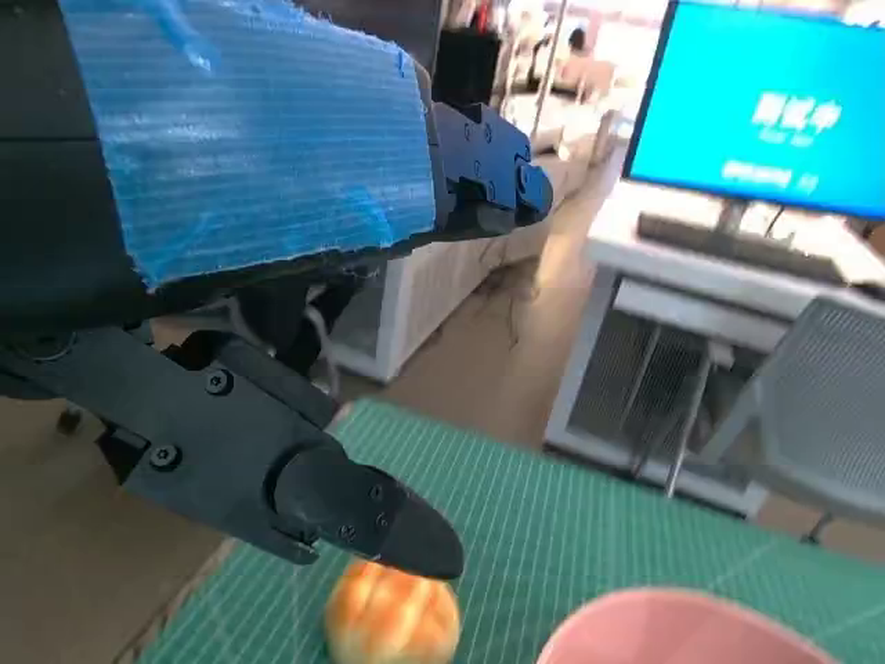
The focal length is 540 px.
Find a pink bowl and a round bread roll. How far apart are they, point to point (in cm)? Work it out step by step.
Pink bowl: at (640, 625), depth ≈ 28.0 cm
Round bread roll: at (389, 616), depth ≈ 29.6 cm
Difference across the image ≈ 13.2 cm
Depth difference = 29.6 - 28.0 = 1.6 cm
Total distance = √(difference across the image² + depth difference²) = √(13.2² + 1.6²) = 13.3 cm
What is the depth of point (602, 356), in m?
1.552
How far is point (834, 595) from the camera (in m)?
0.427
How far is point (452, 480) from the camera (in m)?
0.466
